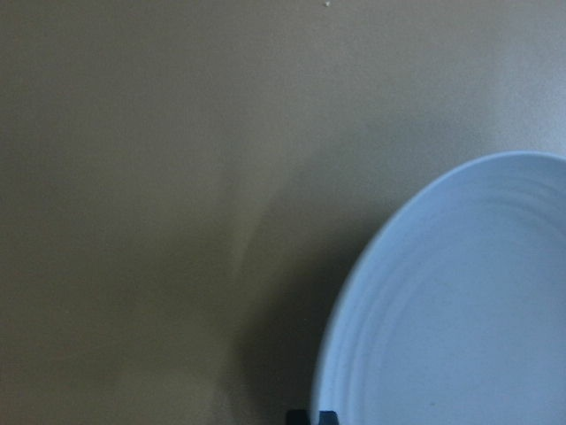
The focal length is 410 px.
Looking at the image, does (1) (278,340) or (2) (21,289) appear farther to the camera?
(1) (278,340)

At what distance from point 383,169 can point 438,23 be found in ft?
0.324

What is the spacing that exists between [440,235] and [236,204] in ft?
0.330

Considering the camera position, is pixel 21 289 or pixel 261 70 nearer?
pixel 21 289

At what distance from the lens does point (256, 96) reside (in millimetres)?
200

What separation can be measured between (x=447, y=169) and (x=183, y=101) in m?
0.153

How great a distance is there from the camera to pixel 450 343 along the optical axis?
0.683ft

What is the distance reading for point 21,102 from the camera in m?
0.164

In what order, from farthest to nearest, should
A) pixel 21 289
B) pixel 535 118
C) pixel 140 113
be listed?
pixel 535 118
pixel 140 113
pixel 21 289

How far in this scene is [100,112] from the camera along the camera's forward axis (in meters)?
0.175

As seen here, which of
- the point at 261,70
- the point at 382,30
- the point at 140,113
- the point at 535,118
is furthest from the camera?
the point at 535,118

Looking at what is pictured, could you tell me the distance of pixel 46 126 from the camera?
0.167m

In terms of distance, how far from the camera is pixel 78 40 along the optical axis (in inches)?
6.81

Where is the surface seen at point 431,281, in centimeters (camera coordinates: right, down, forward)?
(7.3, 3.3, 20.4)

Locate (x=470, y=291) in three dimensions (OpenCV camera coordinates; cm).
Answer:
(9.7, 4.0, 21.3)

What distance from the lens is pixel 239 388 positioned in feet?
0.618

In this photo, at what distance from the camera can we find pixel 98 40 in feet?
0.577

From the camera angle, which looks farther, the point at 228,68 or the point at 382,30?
the point at 382,30

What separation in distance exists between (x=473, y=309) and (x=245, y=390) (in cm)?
12.3

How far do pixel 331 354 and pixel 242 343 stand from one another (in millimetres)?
42

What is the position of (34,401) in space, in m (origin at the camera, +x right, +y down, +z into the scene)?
(-0.097, 0.073, 0.159)

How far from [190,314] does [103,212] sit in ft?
0.190

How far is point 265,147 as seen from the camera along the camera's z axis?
0.200m
